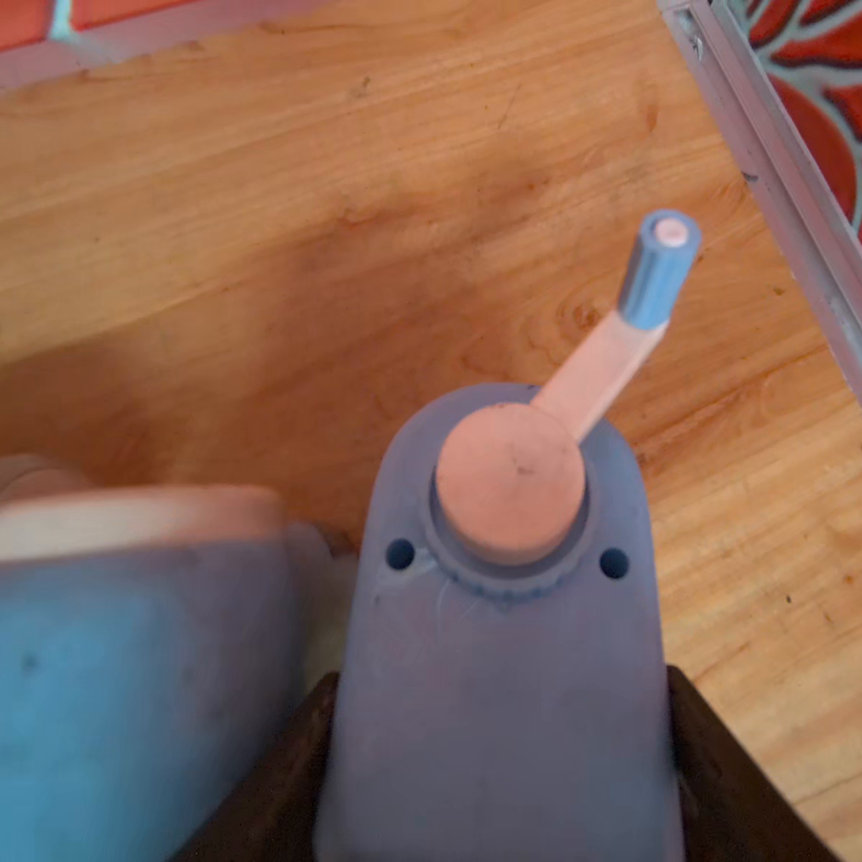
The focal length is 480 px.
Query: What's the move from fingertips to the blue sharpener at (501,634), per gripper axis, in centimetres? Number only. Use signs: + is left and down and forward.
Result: [0.1, -2.0, -0.4]
